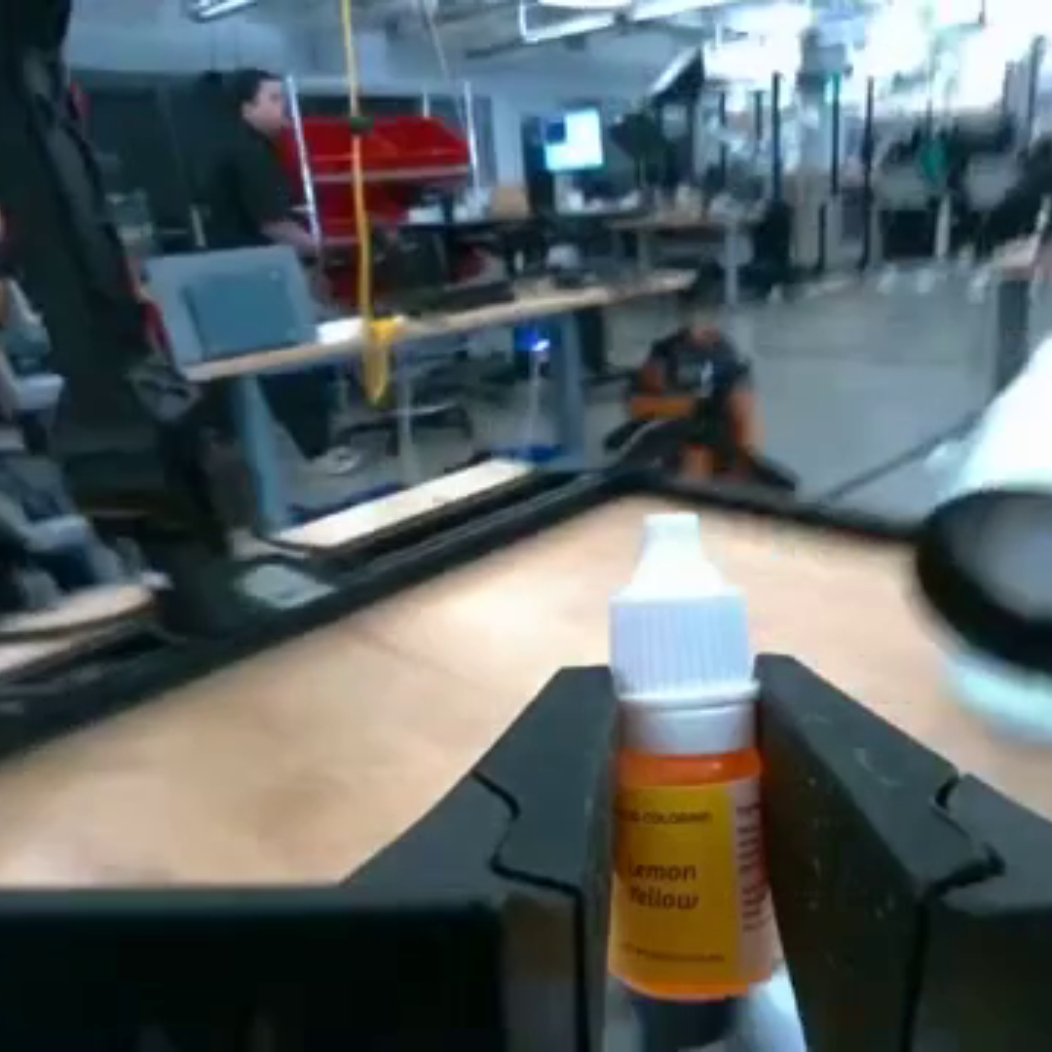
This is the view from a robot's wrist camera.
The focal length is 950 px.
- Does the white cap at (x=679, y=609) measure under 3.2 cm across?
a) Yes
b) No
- a) Yes
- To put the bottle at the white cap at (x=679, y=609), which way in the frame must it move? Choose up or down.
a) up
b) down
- a) up
